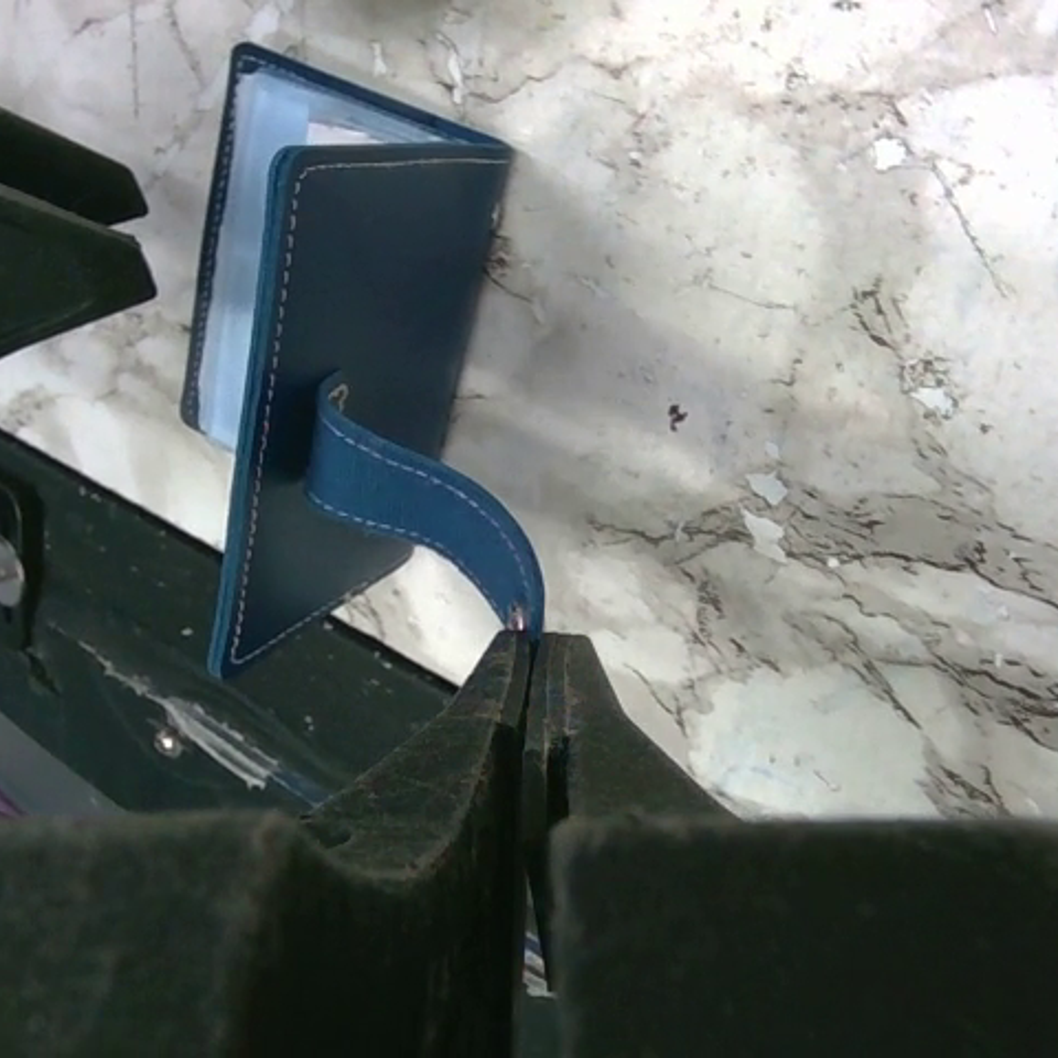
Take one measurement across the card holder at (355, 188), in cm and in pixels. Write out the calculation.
Physical size ~ 12.0 cm
Edges: (331, 78), (367, 584)
Size in pixels = sqrt((367 - 331)**2 + (584 - 78)**2) = 507 px
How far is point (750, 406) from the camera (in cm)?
19.8
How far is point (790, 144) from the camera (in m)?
0.181
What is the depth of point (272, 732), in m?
0.310
